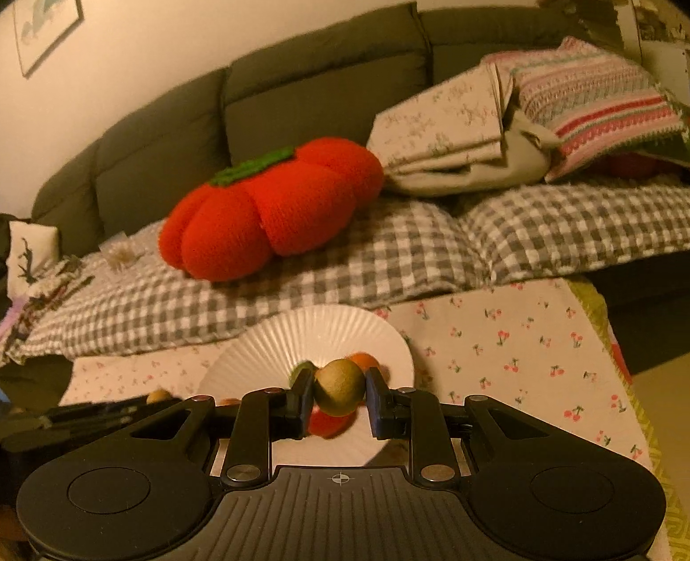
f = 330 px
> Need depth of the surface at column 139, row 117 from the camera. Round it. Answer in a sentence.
It's about 87cm away.
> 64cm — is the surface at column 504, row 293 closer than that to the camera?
yes
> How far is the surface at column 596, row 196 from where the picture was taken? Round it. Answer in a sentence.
I'd estimate 36cm.
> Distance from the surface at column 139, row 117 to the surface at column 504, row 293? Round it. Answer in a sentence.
They're about 117cm apart.
